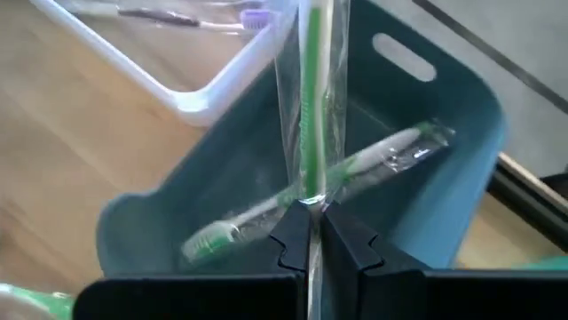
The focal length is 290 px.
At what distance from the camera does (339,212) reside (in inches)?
3.58

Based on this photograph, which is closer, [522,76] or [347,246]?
[347,246]

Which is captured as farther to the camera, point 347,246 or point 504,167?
point 504,167

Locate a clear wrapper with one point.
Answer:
[310, 98]

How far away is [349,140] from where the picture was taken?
0.225 metres

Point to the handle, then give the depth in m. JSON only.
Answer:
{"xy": [310, 193], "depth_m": 0.097}

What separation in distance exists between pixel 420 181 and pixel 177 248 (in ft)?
0.542

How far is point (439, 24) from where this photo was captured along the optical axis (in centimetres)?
145.4

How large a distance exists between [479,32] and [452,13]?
16.9 centimetres

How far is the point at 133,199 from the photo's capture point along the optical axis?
0.133 m

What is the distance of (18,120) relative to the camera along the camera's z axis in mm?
200

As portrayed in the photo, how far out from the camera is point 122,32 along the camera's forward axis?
22.8cm

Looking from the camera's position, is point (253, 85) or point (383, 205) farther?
point (383, 205)

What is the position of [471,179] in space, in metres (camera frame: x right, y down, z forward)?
(0.099, 0.011, 0.156)

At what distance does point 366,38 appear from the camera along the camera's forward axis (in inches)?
7.61

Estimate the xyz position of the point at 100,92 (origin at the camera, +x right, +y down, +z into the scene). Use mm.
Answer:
(-143, -51, 215)

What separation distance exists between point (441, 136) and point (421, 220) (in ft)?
0.202

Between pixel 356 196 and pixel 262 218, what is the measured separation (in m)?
0.070

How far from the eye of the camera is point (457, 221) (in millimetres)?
144
